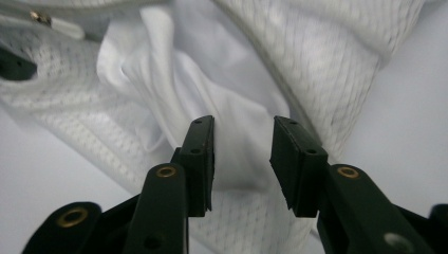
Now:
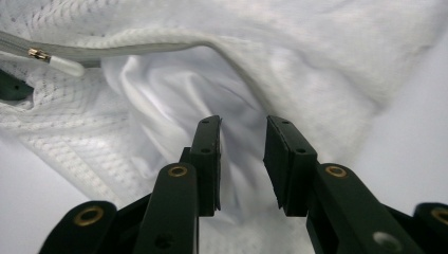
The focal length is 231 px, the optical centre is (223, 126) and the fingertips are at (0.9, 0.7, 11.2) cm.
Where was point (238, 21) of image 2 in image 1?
out of view
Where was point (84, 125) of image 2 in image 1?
[90, 101]
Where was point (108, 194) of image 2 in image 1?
[114, 162]
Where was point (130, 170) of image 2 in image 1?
[135, 141]
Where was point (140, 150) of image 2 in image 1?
[144, 123]
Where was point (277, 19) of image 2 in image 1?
out of view
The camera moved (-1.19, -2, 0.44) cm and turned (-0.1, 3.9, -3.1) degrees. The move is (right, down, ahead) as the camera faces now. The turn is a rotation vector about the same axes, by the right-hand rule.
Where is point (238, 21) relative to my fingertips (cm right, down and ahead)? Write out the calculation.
Match in image 1: out of view, so can't triangulate
Estimated depth ~ 16.4 cm
Right of the camera = (x - centre x) * depth / focal length = (238 - 223) * 16.4 / 231 = 1.1 cm
Down from the camera = (y - centre y) * depth / focal length = (21 - 126) * 16.4 / 231 = -7.5 cm
From the fingertips = (right, down, depth) - fingertips = (1.1, -7.5, 16.4) - (0.9, 0.7, 11.2) = (0.2, -8.2, 5.2) cm
Between the fingers? no
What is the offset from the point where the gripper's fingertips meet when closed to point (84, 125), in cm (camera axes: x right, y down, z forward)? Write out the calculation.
Match in image 1: (90, 101)
Lens distortion: small
Without the rotation = (90, 101) rotated by (0.1, -3.9, 3.1) degrees = (70, 92)
Disparity in y = 92 - 125 = -33 px
Pixels from centre = 92 - 126 = -34 px
Depth = (focal length * move down - pixels from centre * move ahead) / disparity = (231 * (-2) - (-34) * 0.44) / (-33) = (-462 - (-14.96)) / (-33) = -447.04 / (-33) = 13.5 cm
Right of the camera = (x - centre x) * depth / focal length = (84 - 223) * 13.5 / 231 = -8.1 cm
Down from the camera = (y - centre y) * depth / focal length = (125 - 126) * 13.5 / 231 = -0.1 cm
From the fingertips = (right, down, depth) - fingertips = (-8.1, -0.1, 13.5) - (0.9, 0.7, 11.2) = (-9.0, -0.8, 2.3) cm
Between the fingers? no
